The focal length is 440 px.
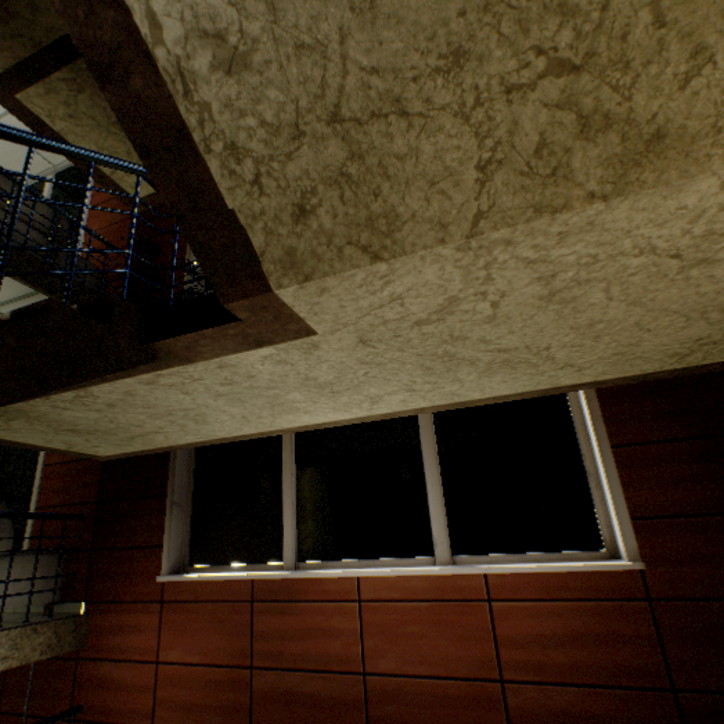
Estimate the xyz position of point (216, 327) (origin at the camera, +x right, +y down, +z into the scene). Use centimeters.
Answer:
(-70, -16, 208)

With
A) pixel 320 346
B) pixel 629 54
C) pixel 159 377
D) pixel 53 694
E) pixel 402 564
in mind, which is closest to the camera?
pixel 629 54

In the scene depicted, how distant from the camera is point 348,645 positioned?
345 centimetres

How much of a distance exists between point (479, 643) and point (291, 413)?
2.17 metres

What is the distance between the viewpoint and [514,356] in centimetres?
274

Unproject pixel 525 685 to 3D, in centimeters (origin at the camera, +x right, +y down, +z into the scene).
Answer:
(110, 220, 304)

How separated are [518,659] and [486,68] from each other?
3.48 m

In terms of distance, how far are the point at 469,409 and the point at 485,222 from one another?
8.50ft

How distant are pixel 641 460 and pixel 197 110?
11.4 feet

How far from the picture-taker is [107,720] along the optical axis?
386 centimetres

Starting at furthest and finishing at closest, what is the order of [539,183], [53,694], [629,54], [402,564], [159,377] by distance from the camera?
[53,694]
[402,564]
[159,377]
[539,183]
[629,54]

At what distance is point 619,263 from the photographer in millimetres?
1860

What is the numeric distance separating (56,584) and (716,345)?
593 cm

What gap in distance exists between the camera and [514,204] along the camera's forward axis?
1529 mm

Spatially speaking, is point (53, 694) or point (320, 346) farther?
point (53, 694)

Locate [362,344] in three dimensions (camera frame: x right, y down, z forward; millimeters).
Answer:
(-8, -96, 2392)

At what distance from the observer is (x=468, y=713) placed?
308 centimetres

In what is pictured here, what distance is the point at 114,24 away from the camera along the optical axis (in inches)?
52.0

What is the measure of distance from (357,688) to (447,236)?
11.2 ft

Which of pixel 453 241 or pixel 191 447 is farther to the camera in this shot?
pixel 191 447

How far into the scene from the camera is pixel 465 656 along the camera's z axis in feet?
10.5

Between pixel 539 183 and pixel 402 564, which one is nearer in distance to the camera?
pixel 539 183

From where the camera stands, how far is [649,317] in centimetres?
237
